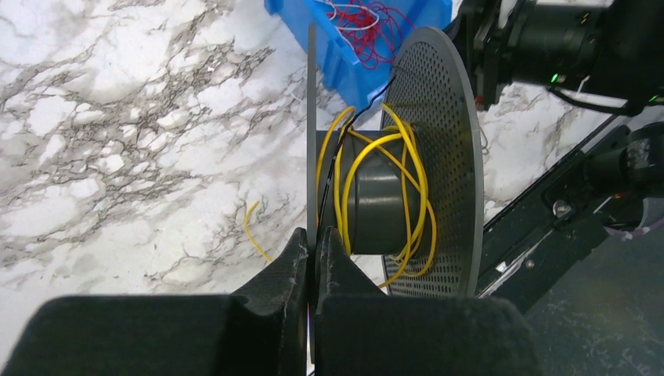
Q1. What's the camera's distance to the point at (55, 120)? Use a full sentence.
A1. Looking through the camera, the point at (55, 120) is about 41.7 centimeters away.

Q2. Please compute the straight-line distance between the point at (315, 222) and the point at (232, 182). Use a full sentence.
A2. A straight line from the point at (315, 222) to the point at (232, 182) would be 33.8 centimeters long.

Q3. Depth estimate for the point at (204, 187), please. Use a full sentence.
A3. The point at (204, 187) appears at a camera distance of 43.4 centimeters.

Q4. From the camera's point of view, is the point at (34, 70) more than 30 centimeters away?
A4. Yes

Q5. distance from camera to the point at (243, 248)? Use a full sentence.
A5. Looking through the camera, the point at (243, 248) is about 43.2 centimeters away.

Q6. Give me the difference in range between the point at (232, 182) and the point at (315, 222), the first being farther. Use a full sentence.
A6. The distance from the camera to the point at (232, 182) exceeds that to the point at (315, 222) by 31.3 centimeters.

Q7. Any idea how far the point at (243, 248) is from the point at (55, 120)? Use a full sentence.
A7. Going straight from the point at (243, 248) to the point at (55, 120) covers 28.2 centimeters.

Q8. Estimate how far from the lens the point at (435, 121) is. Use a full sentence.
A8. The point at (435, 121) appears at a camera distance of 15.8 centimeters.

